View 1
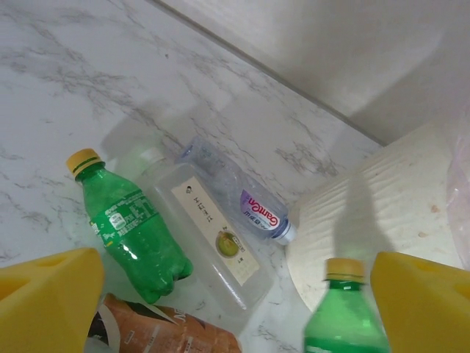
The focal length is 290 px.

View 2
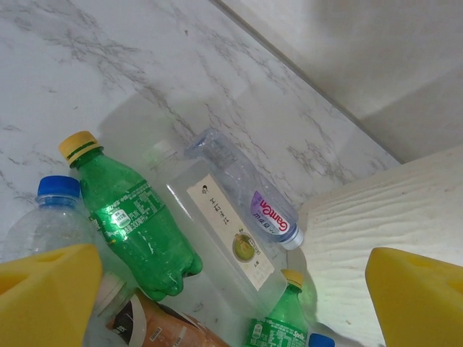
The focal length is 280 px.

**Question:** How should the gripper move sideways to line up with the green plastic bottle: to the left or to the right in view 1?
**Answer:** Left

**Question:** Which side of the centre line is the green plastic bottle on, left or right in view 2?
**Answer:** Left

